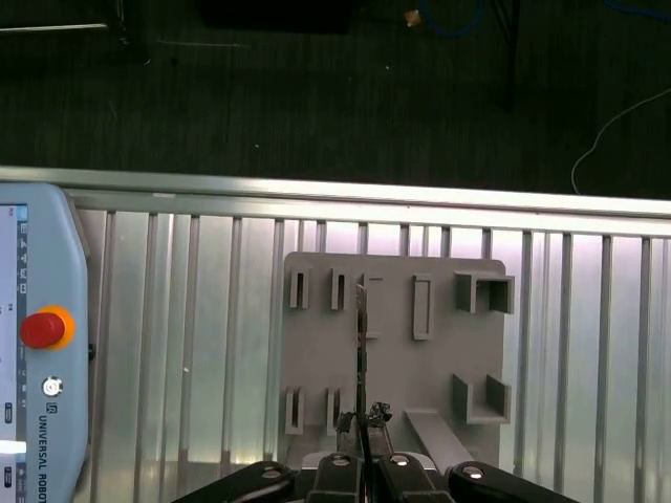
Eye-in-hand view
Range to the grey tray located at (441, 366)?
386 mm

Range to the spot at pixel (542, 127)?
1234 mm

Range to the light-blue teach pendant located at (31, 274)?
346 mm

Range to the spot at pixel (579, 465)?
395 mm

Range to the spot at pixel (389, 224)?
395 mm

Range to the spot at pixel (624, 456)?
396 mm

